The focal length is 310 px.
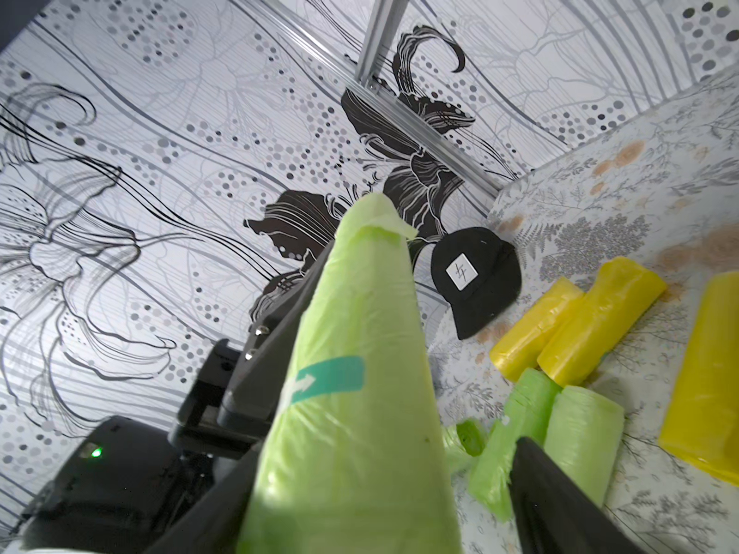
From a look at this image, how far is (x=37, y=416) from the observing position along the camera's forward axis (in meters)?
0.58

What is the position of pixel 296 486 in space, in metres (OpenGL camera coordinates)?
(-0.015, -0.041, -0.067)

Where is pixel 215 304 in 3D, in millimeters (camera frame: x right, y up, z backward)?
(-307, -51, -658)

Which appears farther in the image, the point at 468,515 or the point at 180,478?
the point at 468,515

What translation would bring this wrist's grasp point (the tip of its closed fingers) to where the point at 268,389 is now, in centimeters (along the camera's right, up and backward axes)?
(-5.3, 0.3, -4.9)

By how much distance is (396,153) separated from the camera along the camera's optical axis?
768 millimetres

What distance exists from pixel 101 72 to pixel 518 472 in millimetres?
874

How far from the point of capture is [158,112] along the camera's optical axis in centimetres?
65.0

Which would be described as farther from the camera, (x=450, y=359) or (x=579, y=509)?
(x=450, y=359)

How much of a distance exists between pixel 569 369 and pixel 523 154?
1.702 feet

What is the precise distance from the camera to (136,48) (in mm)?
646

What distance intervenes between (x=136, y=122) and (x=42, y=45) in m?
0.18

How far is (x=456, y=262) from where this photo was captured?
0.59 m

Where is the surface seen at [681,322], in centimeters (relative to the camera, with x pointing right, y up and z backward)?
(28.7, -3.8, -26.0)

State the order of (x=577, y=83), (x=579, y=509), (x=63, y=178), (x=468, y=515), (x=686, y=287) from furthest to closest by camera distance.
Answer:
(x=63, y=178)
(x=577, y=83)
(x=468, y=515)
(x=686, y=287)
(x=579, y=509)

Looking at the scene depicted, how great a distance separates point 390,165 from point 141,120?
1.666 ft

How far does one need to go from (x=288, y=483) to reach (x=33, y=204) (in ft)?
2.60

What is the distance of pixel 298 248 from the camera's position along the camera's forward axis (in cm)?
70.1

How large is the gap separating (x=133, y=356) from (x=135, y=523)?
0.55 metres

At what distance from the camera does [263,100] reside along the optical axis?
27.53 inches

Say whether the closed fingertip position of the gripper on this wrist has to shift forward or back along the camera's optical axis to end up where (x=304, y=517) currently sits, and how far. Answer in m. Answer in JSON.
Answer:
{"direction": "back", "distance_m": 0.031}

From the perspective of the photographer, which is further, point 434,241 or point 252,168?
point 434,241

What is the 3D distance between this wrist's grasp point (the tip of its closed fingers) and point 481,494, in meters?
0.30

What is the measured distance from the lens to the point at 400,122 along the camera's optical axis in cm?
76.0

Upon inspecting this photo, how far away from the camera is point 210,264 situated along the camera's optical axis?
25.94 inches

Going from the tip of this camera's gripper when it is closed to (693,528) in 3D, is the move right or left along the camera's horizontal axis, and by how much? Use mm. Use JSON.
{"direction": "right", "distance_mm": 216}

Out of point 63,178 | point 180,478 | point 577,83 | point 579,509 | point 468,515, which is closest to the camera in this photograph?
point 579,509
